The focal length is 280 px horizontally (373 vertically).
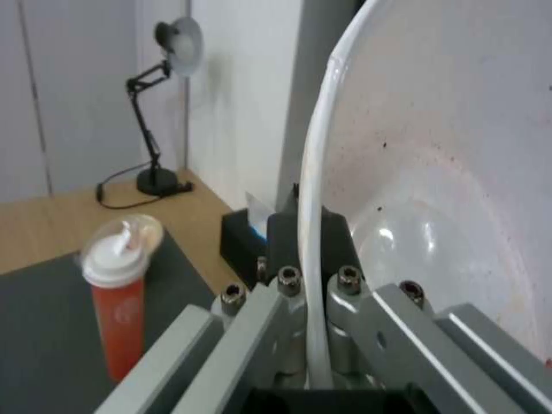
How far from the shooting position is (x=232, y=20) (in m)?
0.869

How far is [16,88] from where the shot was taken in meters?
1.014

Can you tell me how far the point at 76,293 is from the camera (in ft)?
2.024

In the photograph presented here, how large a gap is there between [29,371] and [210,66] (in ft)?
2.614

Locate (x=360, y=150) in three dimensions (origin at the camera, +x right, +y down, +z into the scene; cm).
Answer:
(5.3, -2.7, 17.7)

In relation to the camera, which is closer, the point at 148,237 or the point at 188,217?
the point at 148,237

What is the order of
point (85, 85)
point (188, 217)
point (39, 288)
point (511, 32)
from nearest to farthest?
point (511, 32), point (39, 288), point (188, 217), point (85, 85)

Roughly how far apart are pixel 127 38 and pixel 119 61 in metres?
0.083

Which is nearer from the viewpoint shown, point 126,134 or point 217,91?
point 217,91

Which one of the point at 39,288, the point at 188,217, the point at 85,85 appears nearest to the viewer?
the point at 39,288

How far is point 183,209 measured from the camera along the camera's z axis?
3.106 feet

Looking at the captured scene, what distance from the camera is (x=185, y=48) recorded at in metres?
0.799

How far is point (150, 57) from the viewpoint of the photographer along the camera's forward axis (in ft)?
4.026

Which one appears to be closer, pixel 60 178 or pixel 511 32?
pixel 511 32

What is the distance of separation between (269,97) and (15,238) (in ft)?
2.377

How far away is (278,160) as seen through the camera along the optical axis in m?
0.814

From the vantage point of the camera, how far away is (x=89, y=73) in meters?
1.166

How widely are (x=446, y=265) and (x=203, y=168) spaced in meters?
1.027

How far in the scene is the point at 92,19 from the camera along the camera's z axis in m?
1.118

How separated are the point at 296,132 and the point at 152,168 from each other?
0.549 meters

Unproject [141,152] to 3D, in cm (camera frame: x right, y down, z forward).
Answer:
(-70.2, -21.0, 143.7)

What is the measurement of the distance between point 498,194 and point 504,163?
1.6cm

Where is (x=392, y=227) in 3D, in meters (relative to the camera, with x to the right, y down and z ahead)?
(0.078, 0.011, 0.188)
